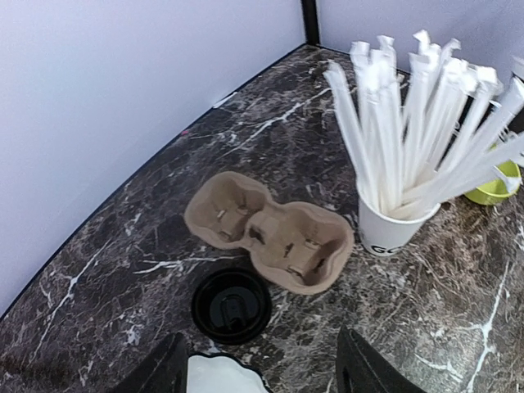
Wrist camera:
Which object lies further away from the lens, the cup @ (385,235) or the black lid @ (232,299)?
The black lid is the more distant one.
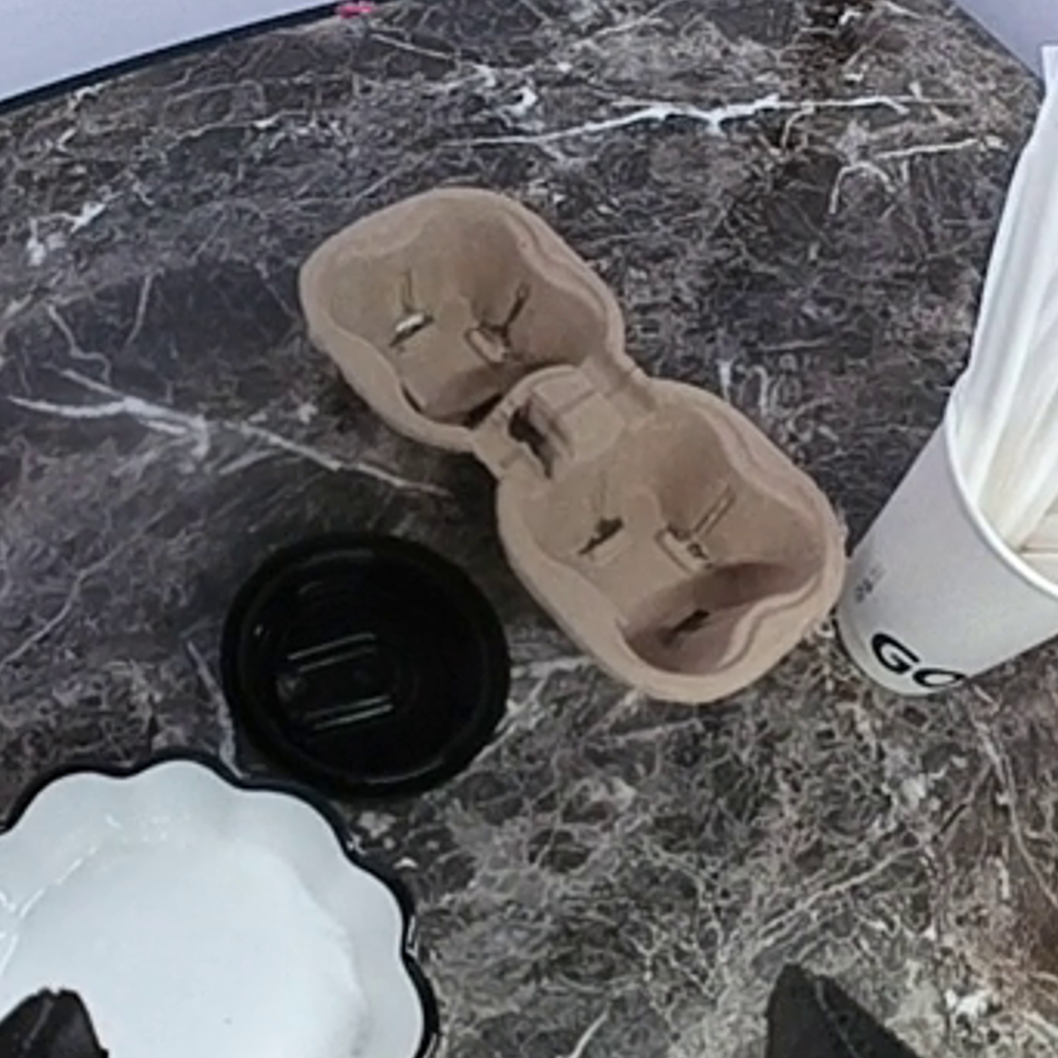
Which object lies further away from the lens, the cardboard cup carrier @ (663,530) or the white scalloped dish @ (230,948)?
The cardboard cup carrier is the more distant one.
